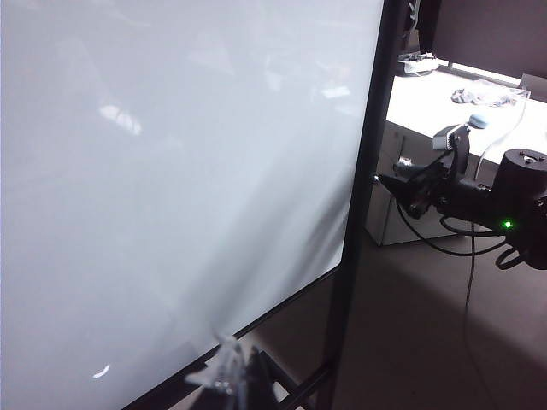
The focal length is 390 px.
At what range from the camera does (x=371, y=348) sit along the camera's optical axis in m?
1.38

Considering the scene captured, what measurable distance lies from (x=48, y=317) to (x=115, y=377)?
0.14m

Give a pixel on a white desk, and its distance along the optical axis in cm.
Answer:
[445, 103], 132.9 cm

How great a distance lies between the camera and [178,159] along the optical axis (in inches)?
15.43

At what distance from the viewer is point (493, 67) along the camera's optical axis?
154.2cm

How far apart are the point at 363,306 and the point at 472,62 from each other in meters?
1.10

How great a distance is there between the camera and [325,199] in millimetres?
612

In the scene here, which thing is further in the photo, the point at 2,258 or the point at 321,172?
the point at 321,172

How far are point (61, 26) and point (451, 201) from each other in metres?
0.51

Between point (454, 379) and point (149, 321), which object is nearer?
point (149, 321)

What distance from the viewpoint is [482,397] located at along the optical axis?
1231 millimetres

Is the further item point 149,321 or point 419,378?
point 419,378

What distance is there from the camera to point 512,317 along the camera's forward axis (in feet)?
4.94

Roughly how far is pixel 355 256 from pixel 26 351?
544mm

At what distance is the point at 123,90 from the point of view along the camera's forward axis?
0.33 meters

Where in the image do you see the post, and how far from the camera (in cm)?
[364,196], 66.4 cm

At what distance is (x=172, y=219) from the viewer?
421 mm

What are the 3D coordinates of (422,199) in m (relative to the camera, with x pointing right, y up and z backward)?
(0.205, 0.010, -0.561)

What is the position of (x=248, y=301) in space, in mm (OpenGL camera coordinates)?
(-49, -145, -590)
